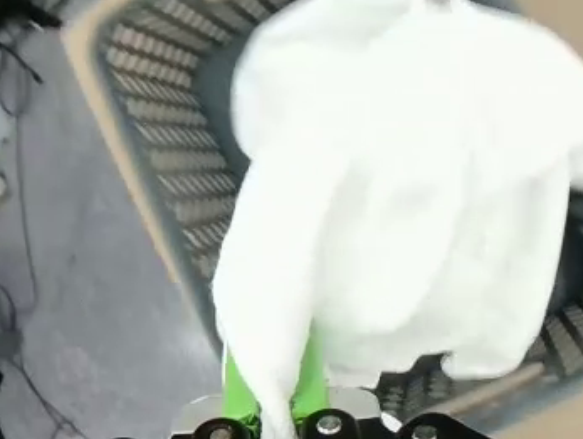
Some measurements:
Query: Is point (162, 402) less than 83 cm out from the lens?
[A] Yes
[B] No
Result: B
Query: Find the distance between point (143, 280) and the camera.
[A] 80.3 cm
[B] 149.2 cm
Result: B
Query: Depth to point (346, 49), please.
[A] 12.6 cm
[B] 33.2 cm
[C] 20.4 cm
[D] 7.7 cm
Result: B
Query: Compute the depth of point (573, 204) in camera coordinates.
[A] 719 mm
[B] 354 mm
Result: B
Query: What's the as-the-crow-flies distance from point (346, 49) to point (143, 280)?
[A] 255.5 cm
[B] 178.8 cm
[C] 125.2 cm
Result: C
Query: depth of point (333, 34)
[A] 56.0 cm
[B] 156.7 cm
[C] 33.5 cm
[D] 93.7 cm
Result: C
